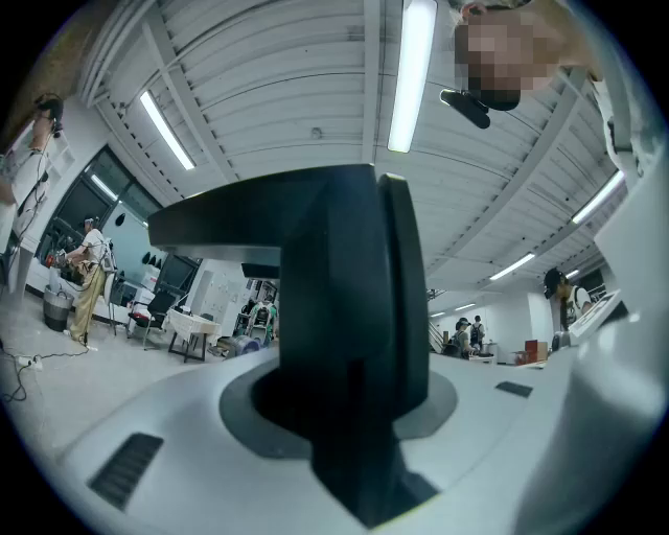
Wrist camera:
viewer distance to the spot at column 233, row 180 (m) = 1.97
the spot at column 431, row 283 → the spot at column 466, row 171 length (m) = 3.47
the spot at column 291, row 157 depth value (m) = 1.70
distance from camera to the spot at column 198, row 286 (m) = 3.22
sensor-to-spot at column 407, row 160 distance (m) = 1.51
estimated depth of the spot at column 233, row 162 (m) = 1.78
